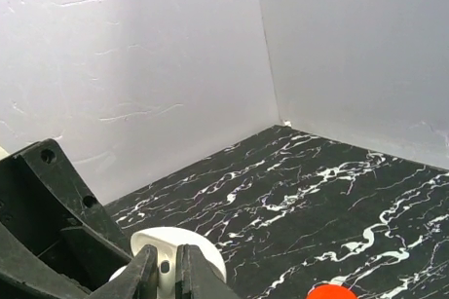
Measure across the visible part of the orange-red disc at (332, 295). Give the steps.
Real size ≈ 4.3 cm
Edge pixels: (308, 295), (356, 296)
Size in the image = sqrt((356 - 308)^2 + (296 - 295)^2) = 48 px
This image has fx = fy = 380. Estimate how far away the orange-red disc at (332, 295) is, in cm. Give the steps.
Distance from the camera = focal length * real size / size in the image = 380 * 4.3 / 48 = 34.0 cm
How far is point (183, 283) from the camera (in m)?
0.100
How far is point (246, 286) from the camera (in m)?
0.432
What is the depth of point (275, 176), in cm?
62.9
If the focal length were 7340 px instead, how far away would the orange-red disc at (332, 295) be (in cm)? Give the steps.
Distance from the camera = focal length * real size / size in the image = 7340 * 4.3 / 48 = 657.5 cm
